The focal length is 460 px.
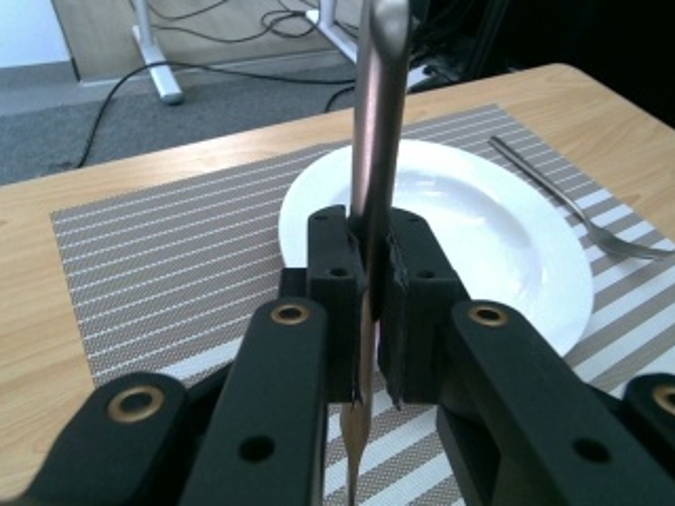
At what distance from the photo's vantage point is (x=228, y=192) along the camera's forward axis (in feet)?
1.183

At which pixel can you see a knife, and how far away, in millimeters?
(376, 159), 88 millimeters

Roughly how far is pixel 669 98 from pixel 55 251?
1338 millimetres

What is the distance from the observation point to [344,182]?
342mm

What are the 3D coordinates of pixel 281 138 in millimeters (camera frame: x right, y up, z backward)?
(-51, 105, -416)

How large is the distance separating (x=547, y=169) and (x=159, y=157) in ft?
1.155

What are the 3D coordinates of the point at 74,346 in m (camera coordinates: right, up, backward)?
(-0.152, -0.054, -0.262)

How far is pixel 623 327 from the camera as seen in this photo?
323mm

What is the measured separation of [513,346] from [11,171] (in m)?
1.478

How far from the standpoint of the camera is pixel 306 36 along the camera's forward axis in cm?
192.0

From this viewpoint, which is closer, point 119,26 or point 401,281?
point 401,281

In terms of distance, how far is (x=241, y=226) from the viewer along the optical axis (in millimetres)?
339

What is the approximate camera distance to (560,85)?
1.815 ft

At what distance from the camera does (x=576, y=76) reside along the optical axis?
0.573 m

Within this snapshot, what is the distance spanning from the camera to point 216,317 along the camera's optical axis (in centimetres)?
28.7

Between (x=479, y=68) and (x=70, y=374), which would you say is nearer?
(x=70, y=374)

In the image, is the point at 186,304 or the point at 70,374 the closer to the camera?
the point at 70,374

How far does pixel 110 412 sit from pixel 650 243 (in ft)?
1.443
